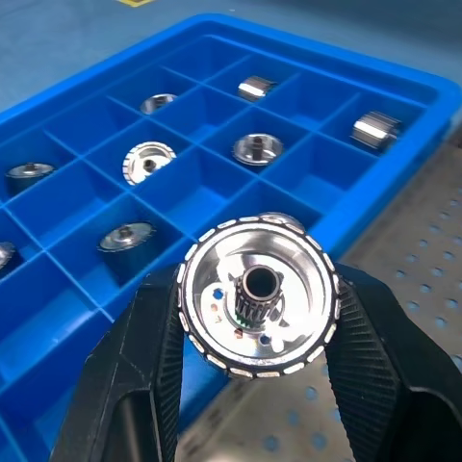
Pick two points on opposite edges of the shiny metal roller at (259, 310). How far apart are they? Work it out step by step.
True size ≈ 3.6 cm
Edge pixels: (252, 216), (264, 377)
Apparent size = √((264 − 252)² + (377 − 216)²) = 161 px
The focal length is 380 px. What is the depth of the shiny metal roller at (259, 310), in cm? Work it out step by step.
Distance from the camera = focal length × true size ÷ apparent size = 380 × 3.6 ÷ 161 = 8.5 cm
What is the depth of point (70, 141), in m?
0.30
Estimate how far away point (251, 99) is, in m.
0.31
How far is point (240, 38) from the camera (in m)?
0.33
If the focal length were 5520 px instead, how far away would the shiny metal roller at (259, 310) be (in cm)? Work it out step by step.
Distance from the camera = focal length × true size ÷ apparent size = 5520 × 3.6 ÷ 161 = 123.4 cm
